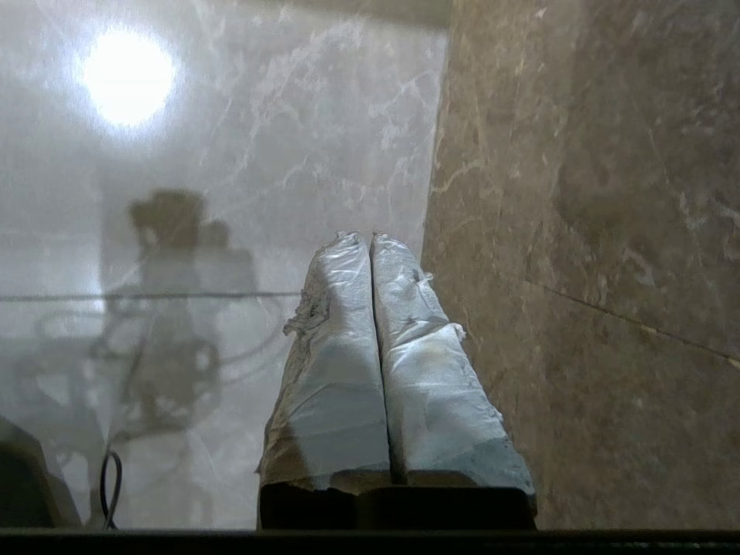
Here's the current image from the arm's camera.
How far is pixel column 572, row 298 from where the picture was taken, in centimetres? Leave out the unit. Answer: 43.9
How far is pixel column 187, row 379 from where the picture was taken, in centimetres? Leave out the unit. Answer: 52.7
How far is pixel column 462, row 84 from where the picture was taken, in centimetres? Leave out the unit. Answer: 57.2
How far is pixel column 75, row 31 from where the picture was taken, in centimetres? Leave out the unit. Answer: 41.0
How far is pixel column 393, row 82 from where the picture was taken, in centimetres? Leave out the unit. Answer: 55.0
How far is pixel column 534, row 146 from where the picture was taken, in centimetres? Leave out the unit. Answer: 47.7
